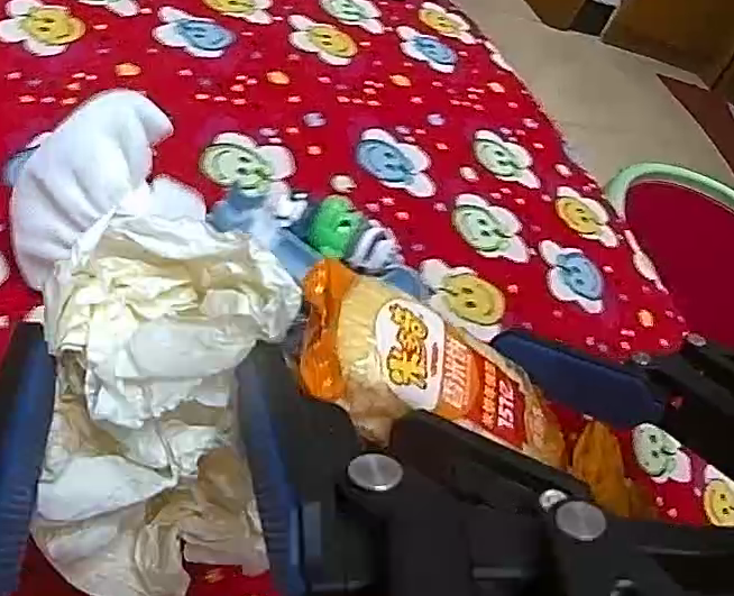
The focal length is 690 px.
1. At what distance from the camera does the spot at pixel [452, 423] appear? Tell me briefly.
Looks like 17.1 cm.
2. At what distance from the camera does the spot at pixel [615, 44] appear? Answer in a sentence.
The depth is 224.0 cm.
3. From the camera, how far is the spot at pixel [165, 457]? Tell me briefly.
Somewhere near 10.6 cm.
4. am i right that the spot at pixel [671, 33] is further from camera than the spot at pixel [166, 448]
Yes.
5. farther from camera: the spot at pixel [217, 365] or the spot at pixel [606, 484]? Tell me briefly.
The spot at pixel [606, 484], by depth.
